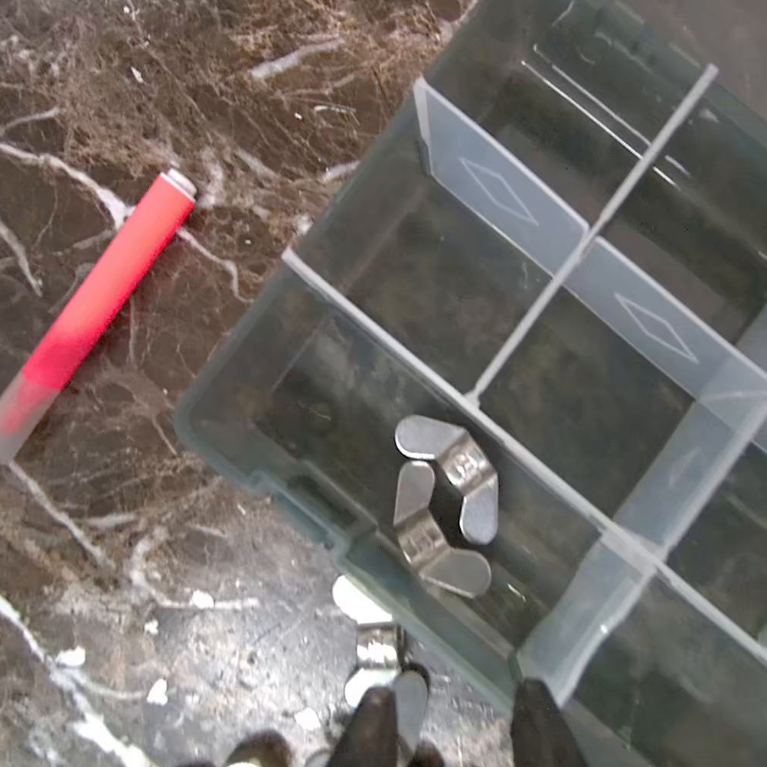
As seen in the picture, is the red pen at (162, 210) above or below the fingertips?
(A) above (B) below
(A) above

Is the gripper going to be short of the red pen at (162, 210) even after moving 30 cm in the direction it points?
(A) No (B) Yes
(A) No

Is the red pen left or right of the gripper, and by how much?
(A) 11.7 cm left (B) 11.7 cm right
(A) 11.7 cm left

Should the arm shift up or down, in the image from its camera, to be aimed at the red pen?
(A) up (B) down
(A) up

